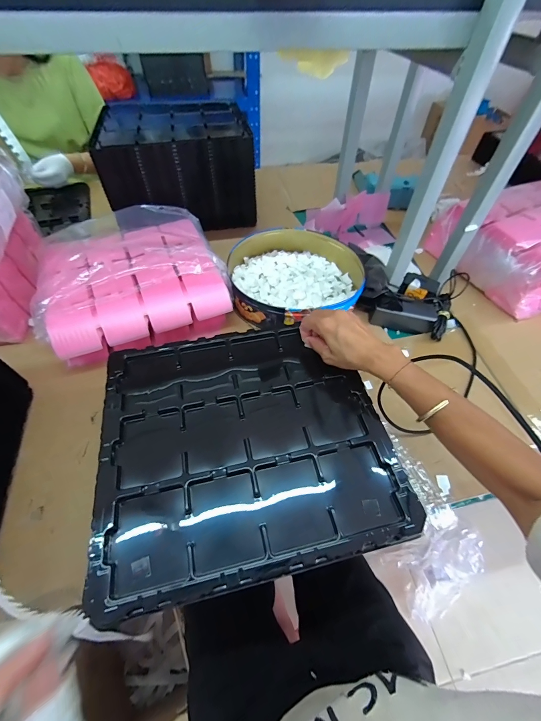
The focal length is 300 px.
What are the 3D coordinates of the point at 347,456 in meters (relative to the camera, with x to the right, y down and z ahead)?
(0.102, 0.127, 0.403)

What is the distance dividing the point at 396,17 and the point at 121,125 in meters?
0.69

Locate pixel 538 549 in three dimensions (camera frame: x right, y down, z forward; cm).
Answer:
(25.1, 17.7, 28.3)

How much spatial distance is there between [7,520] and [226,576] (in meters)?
0.34

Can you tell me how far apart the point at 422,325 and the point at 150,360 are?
54.2cm

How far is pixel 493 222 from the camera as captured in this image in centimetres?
66.3

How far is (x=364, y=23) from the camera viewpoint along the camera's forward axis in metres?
0.34

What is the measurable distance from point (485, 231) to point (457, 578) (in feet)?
3.36

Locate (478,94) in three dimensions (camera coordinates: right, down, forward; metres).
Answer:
(0.274, -0.350, 0.398)

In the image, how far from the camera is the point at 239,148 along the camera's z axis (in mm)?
722

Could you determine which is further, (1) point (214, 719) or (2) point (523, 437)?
(2) point (523, 437)

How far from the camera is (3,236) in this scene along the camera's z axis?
56.1cm

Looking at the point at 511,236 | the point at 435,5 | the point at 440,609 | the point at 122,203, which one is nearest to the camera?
the point at 435,5

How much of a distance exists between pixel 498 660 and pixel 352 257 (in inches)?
47.64

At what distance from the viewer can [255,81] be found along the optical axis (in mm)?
1665

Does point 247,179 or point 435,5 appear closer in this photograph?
point 435,5

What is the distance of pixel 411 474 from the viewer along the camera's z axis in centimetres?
47.8

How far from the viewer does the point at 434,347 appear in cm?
63.3

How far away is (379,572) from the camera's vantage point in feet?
3.31

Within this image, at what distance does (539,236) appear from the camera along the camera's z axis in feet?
2.03

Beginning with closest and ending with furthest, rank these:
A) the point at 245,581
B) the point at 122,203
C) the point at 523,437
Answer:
the point at 245,581
the point at 523,437
the point at 122,203

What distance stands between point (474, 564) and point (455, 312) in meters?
0.83

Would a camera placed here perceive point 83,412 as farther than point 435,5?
Yes
